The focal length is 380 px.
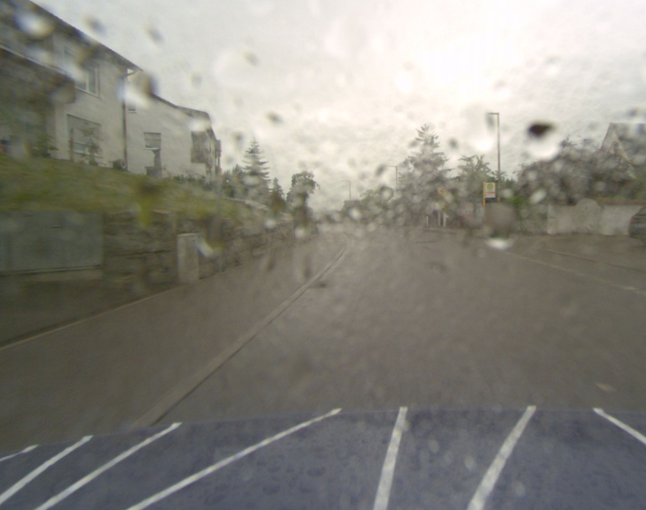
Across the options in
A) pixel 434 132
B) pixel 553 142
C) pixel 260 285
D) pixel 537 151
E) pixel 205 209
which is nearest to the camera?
pixel 260 285

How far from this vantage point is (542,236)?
1726cm

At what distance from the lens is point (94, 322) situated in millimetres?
6577

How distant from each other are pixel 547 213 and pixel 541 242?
312 cm

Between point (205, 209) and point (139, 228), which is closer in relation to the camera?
point (139, 228)

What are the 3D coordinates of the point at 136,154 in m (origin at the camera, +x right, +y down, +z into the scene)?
(-14.09, -8.13, 33.33)

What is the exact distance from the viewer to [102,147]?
1970 centimetres

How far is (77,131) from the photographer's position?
18.3 meters

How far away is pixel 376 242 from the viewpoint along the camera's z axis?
22931 millimetres

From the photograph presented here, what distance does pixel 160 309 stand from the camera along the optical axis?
7.33 meters

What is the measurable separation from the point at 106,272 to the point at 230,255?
381 centimetres

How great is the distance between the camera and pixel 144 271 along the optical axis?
8.78 meters

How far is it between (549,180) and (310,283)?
14539 millimetres

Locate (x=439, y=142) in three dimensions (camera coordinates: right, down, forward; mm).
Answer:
(17053, -16144, 51359)

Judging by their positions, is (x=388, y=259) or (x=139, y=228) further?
(x=388, y=259)

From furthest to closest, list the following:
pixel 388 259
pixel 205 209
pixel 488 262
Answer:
1. pixel 205 209
2. pixel 388 259
3. pixel 488 262

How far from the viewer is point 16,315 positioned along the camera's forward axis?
22.3 feet

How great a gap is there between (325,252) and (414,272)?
270 inches

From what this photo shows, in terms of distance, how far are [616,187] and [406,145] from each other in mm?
38685

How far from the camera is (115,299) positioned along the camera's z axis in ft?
25.9

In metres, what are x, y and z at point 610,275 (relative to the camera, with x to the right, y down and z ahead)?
(6.77, 0.55, 7.77)

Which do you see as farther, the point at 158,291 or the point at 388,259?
the point at 388,259

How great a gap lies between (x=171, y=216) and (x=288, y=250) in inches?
288
